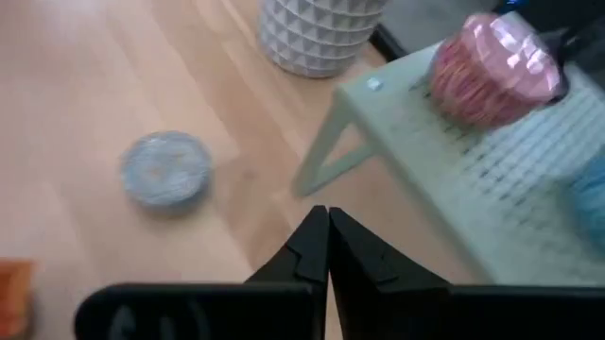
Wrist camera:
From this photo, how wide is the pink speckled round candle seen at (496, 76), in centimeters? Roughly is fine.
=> ~7 cm
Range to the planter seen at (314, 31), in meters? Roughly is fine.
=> ~0.30 m
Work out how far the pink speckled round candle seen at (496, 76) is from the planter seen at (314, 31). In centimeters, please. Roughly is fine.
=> ~19 cm
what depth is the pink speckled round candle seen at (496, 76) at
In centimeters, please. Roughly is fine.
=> ~15 cm
